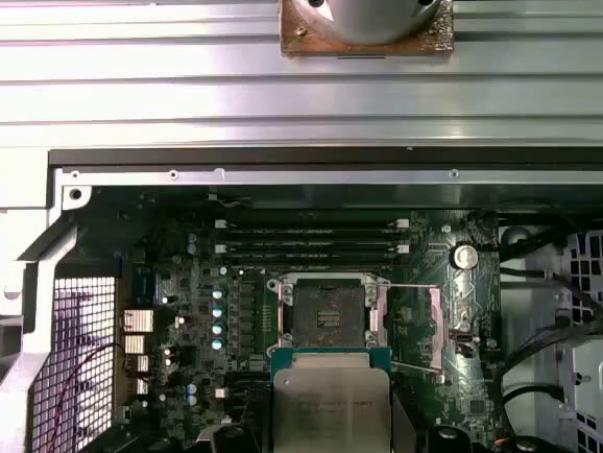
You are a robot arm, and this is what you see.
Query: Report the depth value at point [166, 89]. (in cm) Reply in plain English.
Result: Along the camera's viewing axis, point [166, 89] is 38.9 cm out.
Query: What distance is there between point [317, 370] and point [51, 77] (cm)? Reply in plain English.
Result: In the real scene, point [317, 370] and point [51, 77] are separated by 39.2 cm, point to point.
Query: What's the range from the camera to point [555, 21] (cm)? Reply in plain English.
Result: The depth of point [555, 21] is 38.1 cm.
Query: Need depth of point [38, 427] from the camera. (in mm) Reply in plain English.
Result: Point [38, 427] has a depth from the camera of 220 mm.
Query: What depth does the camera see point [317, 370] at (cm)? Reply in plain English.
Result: The camera is separated from point [317, 370] by 14.9 cm.
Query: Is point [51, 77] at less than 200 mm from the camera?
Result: no
